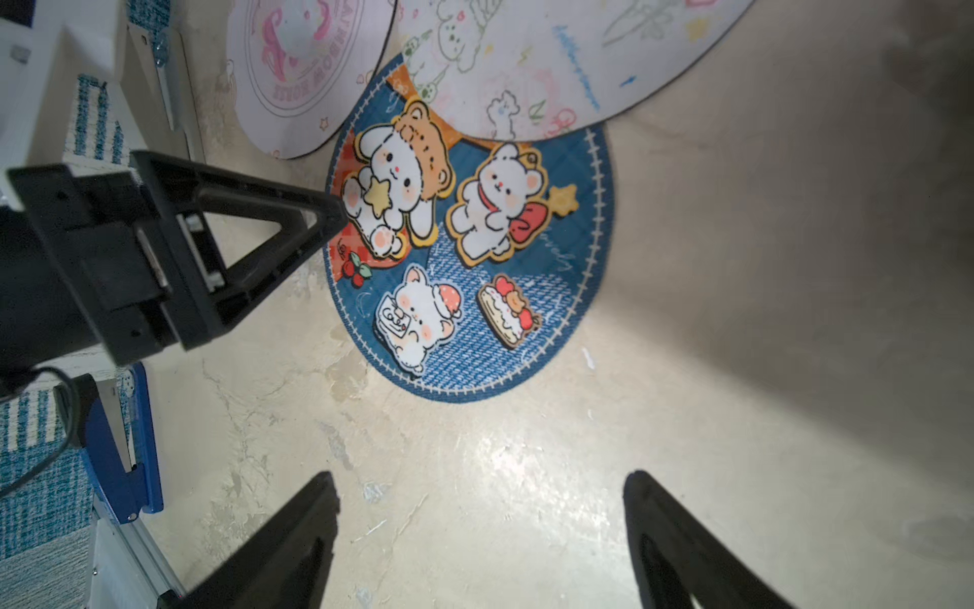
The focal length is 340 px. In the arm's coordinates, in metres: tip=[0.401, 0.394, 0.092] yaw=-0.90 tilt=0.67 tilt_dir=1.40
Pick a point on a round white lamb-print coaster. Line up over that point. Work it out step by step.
Round white lamb-print coaster: pixel (302, 47)
Spot straight below the gripper: (557, 420)
Gap right in the picture ≈ -0.174 m
Gap up in the picture ≈ 0.216 m
Picture right, in the arm's axes = (cos(yaw), sin(yaw)) = (cos(-0.90), sin(-0.90)) = (0.622, -0.783)
Picture up, in the arm's axes = (-sin(yaw), cos(yaw)) = (0.783, 0.622)
Move = gap right × picture right + gap up × picture up = -0.174 × (0.622, -0.783) + 0.216 × (0.783, 0.622) = (0.061, 0.271) m
Goal = tip + move = (0.401, 0.394) + (0.061, 0.271) = (0.462, 0.665) m
Length of the move = √(0.061² + 0.271²) = 0.278 m
Lined up to begin with (within 0.02 m)? 0.278 ≥ 0.02, so no
